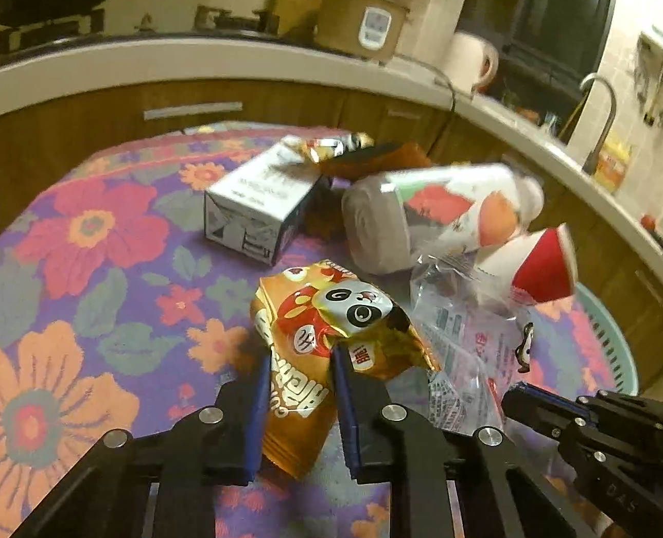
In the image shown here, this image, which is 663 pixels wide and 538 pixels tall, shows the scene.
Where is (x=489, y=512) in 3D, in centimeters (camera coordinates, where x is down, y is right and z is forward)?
(5.1, 3.5, 4.6)

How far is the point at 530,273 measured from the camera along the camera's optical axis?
0.183 m

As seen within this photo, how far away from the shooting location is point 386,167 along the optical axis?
19.7cm

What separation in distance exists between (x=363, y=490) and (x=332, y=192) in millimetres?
245

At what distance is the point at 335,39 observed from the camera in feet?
2.377

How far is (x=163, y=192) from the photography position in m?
0.230

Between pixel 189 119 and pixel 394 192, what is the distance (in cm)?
31.8

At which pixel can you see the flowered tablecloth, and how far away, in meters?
[88,265], 0.158 meters

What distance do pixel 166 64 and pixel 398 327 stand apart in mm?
368

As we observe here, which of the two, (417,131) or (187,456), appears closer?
(187,456)

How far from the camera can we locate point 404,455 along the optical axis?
62 millimetres

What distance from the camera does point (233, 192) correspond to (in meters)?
0.182

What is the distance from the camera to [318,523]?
0.328 ft

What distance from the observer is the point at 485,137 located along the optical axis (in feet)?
2.505

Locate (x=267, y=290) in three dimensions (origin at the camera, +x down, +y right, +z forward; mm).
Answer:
(10, -29, 140)

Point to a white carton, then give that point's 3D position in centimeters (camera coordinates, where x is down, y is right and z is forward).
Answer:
[263,203], at (-3.9, -4.0, 18.3)

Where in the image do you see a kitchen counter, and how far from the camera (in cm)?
(150, 59), 25.5 cm

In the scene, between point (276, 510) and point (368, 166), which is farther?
point (368, 166)

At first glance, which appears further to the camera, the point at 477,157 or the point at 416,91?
the point at 477,157

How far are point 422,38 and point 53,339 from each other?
1.473 metres
